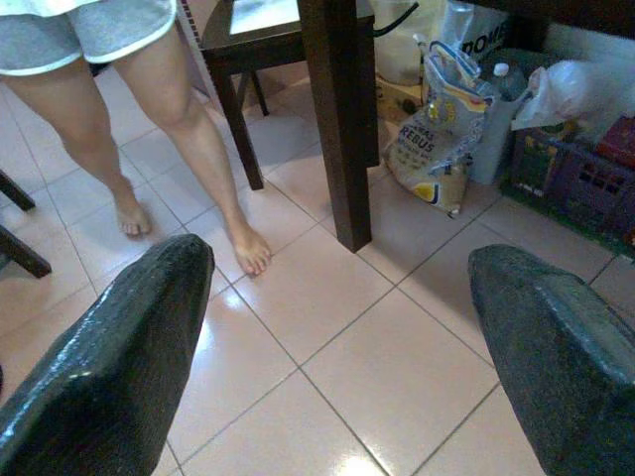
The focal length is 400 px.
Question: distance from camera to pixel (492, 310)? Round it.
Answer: 0.09 meters

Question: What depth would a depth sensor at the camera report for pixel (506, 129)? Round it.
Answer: 0.87 meters

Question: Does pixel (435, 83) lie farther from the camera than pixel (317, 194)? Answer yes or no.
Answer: No

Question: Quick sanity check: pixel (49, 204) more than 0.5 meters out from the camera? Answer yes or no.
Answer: Yes

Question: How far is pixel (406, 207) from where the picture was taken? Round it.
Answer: 0.99 meters

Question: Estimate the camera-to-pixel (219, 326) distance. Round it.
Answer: 0.88 meters

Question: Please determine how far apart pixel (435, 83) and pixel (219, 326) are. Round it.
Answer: 0.68 meters

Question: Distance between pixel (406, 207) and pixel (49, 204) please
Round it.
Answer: 1.07 meters

